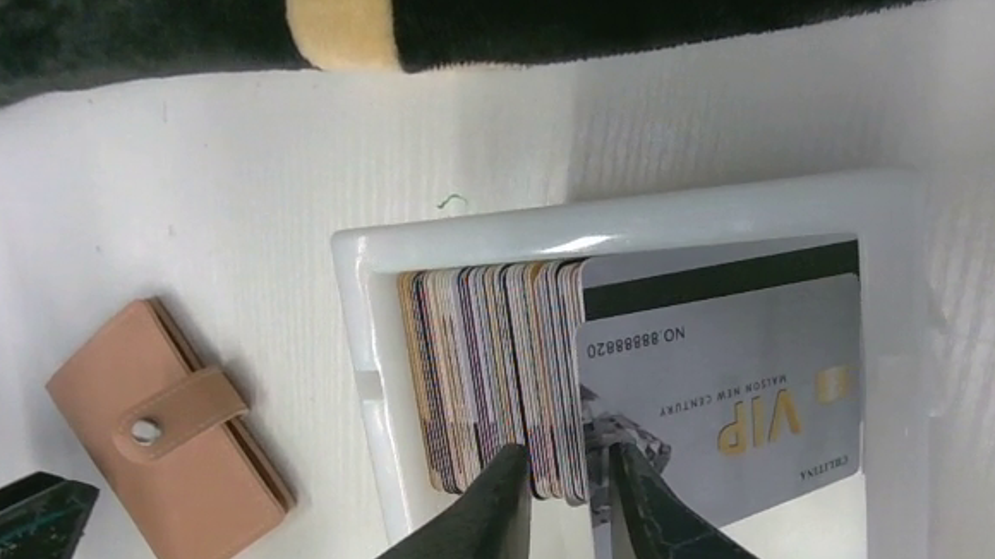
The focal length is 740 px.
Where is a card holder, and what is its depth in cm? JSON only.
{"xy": [156, 408], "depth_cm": 26.7}
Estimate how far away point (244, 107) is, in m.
0.258
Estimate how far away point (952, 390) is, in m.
0.197
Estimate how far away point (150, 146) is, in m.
0.278
